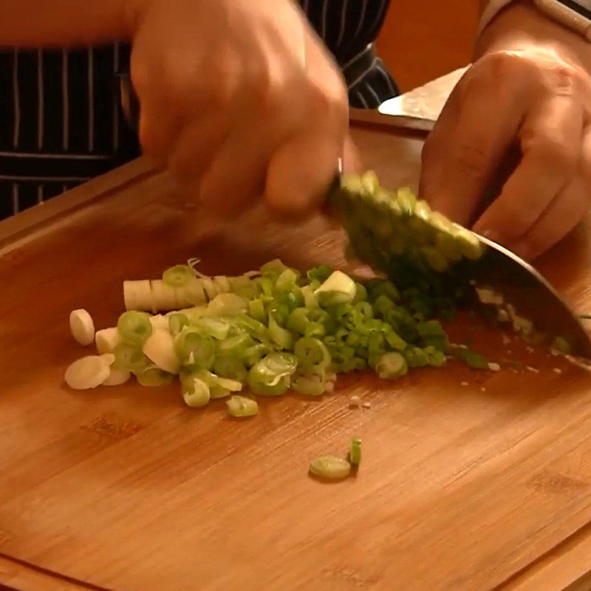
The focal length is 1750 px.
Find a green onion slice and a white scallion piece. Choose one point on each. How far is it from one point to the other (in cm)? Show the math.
Green onion slice: at (330, 467), depth ≈ 61.4 cm
White scallion piece: at (89, 371), depth ≈ 66.0 cm
Difference across the image ≈ 9.5 cm
Depth difference = 66.0 - 61.4 = 4.6 cm
Distance = sqrt(difference across the image^2 + depth difference^2) = sqrt(9.5^2 + 4.6^2) = 10.6 cm
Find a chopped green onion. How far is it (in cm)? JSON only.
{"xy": [272, 374], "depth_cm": 65.5}
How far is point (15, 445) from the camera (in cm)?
63.1
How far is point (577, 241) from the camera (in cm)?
74.4
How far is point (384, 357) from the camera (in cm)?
66.4
